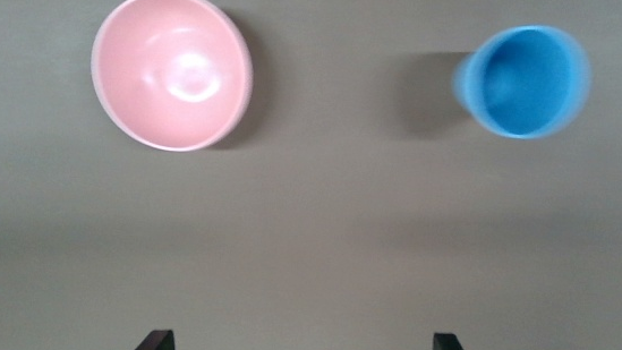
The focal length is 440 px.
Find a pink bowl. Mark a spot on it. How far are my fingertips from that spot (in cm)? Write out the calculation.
Where the fingertips would meet: at (308, 342), depth ≈ 16.4 cm
Pink bowl: at (171, 61), depth ≈ 42.1 cm
Ahead = object depth - fingertip depth = 42.1 - 16.4 = 25.7 cm
Right of the fingertips ≈ -14.9 cm
Down from the fingertips ≈ -17.7 cm
Straight-line distance = √(ahead² + right² + down²) = √(25.7² + (-14.9)² + (-17.7)²) = 34.6 cm
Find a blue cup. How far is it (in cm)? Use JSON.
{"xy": [521, 85], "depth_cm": 40.7}
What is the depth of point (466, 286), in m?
0.482
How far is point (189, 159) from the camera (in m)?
0.453
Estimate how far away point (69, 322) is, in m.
0.499
